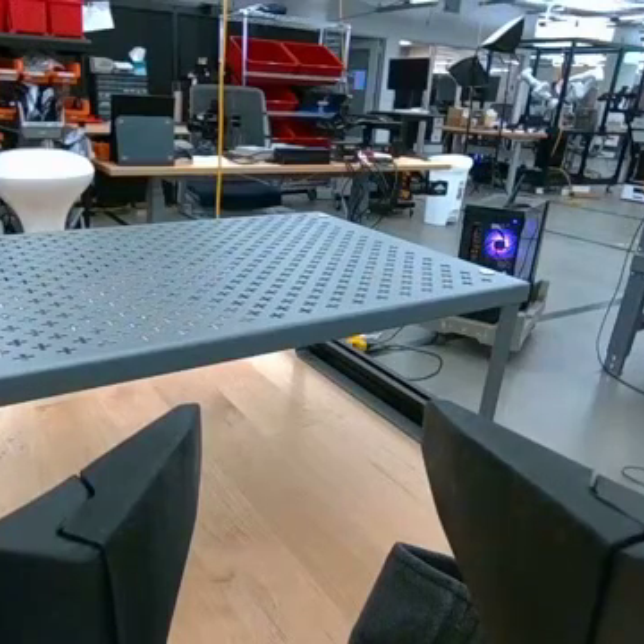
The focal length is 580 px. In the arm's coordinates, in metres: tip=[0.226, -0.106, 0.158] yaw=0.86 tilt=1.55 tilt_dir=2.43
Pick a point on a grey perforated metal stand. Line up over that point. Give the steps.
Grey perforated metal stand: at (50, 313)
Where the gripper would land: below the image
Offset right in the image ≈ -0.104 m
Offset up in the image ≈ 0.160 m
Image right, in the arm's axes = (cos(yaw), sin(yaw)) = (cos(0.86), sin(0.86)) = (0.652, 0.758)
Image up, in the arm's axes = (-sin(yaw), cos(yaw)) = (-0.758, 0.652)
Move = offset right * image right + offset up * image up = -0.104 * (0.652, 0.758) + 0.160 * (-0.758, 0.652) = (-0.189, 0.025) m
Goal = tip + move = (0.226, -0.106) + (-0.189, 0.025) = (0.037, -0.081) m
Length of the move = sqrt((-0.189)^2 + 0.025^2) = 0.191 m
Lined up already (within 0.02 m)? 0.191 >= 0.02, so no
